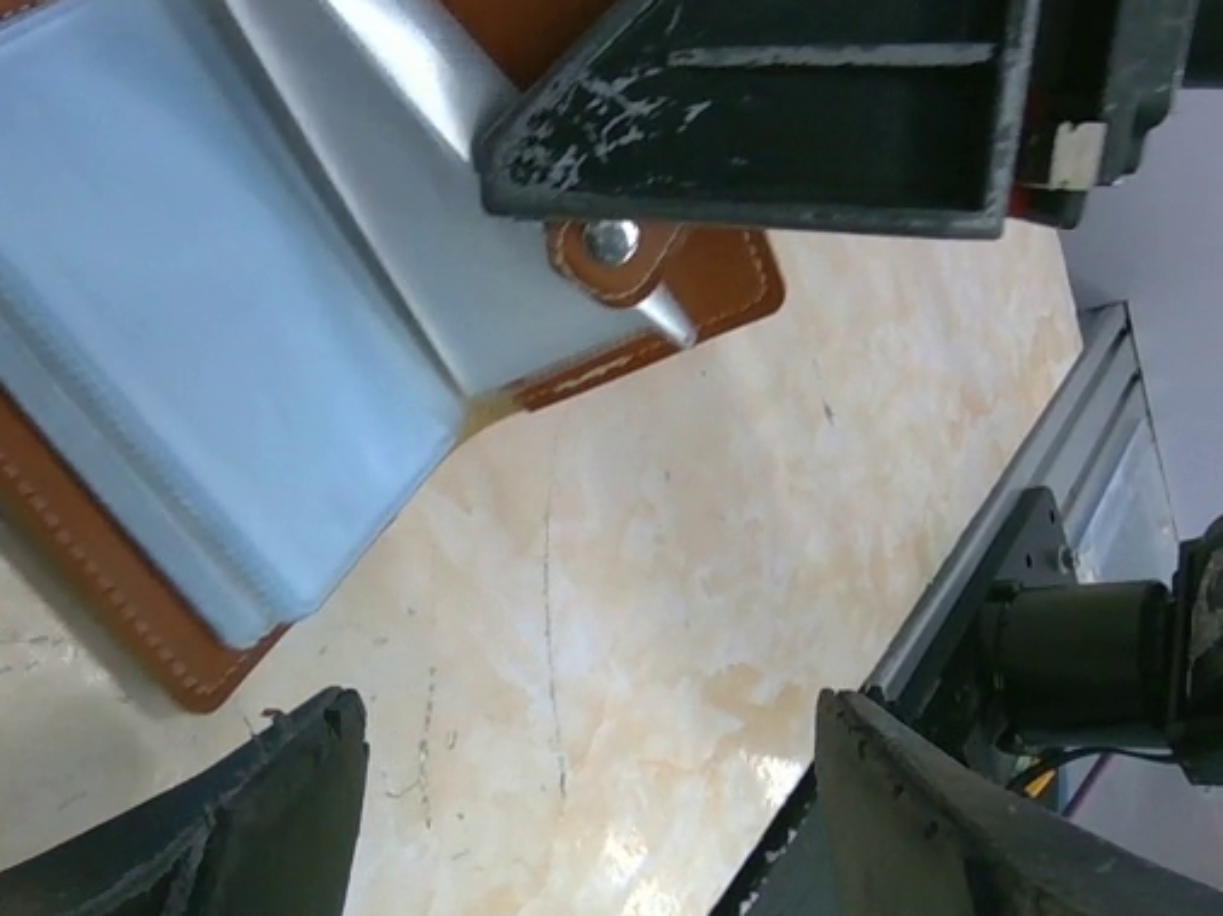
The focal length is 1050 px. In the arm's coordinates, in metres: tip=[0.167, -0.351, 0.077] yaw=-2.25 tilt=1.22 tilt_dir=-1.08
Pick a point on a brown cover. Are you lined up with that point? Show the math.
Brown cover: pixel (723, 279)
Going straight down, the gripper lands at: (327, 727)
Gap right in the image ≈ 0.036 m
Gap up in the image ≈ 0.081 m
Image right, in the arm's axes = (cos(yaw), sin(yaw)) = (cos(-2.25), sin(-2.25)) = (-0.628, -0.778)
Image up, in the arm's axes = (-sin(yaw), cos(yaw)) = (0.778, -0.628)
Move = gap right × image right + gap up × image up = 0.036 × (-0.628, -0.778) + 0.081 × (0.778, -0.628) = (0.040, -0.079) m
Goal = tip + move = (0.167, -0.351) + (0.040, -0.079) = (0.207, -0.430) m
Length of the move = √(0.040² + (-0.079)²) = 0.089 m
Lined up (within 0.02 m)? 0.089 ≥ 0.02, so no
